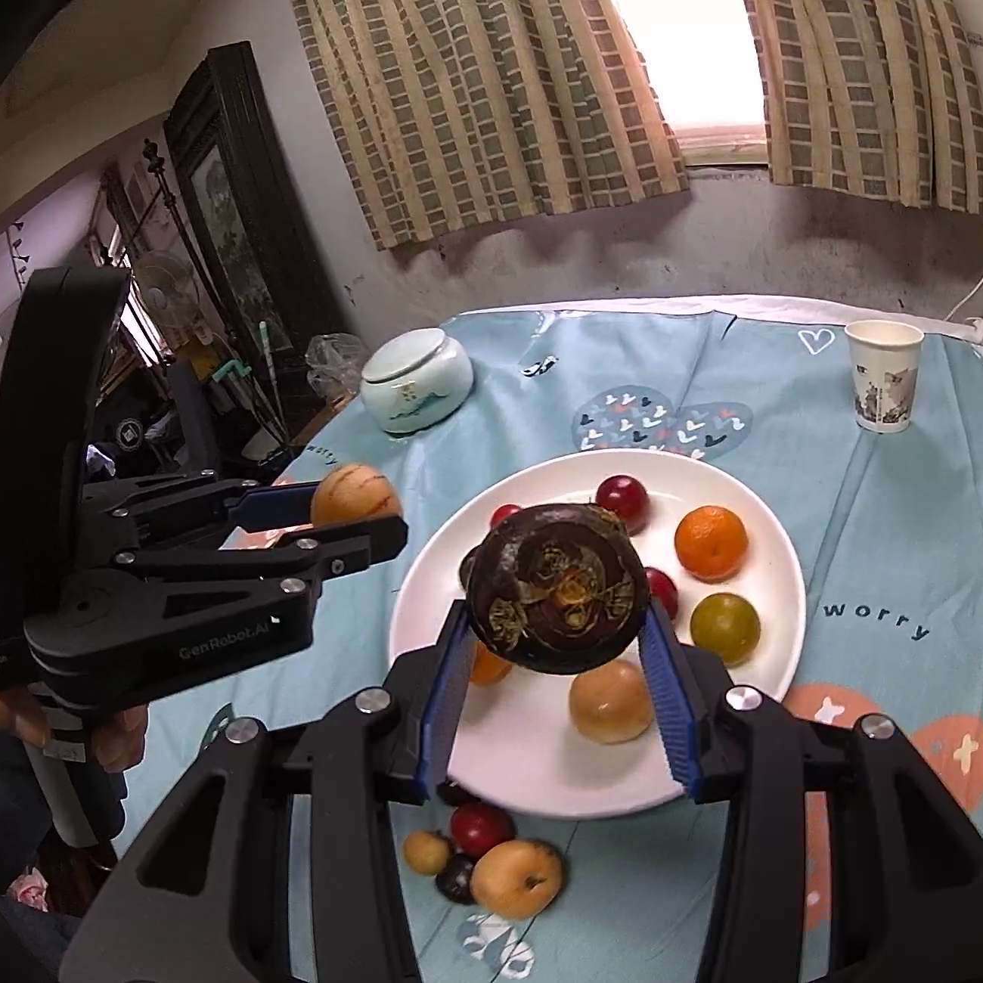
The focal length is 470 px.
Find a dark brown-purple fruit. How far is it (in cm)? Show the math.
Pixel: (556, 590)
Endpoints: (472, 615), (641, 564)
Size in pixels = √((641 − 472)² + (615 − 564)²) = 177 px
True size ≈ 4.3 cm
Distance from the camera = focal length × true size / size in pixels = 470 × 4.3 / 177 = 11.4 cm
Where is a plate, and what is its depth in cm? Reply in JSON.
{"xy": [779, 545], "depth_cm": 25.2}
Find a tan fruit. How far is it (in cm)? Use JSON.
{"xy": [355, 492], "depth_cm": 16.5}
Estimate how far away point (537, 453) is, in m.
0.42
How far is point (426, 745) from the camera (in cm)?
6.9
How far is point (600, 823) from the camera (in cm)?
19.4
